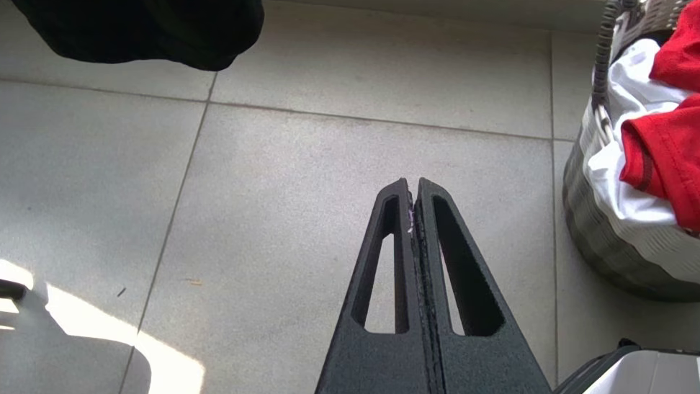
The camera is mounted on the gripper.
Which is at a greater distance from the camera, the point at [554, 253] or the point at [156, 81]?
The point at [156, 81] is further.
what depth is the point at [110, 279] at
72.9 cm.
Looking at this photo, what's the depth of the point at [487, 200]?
75.9 cm or so.
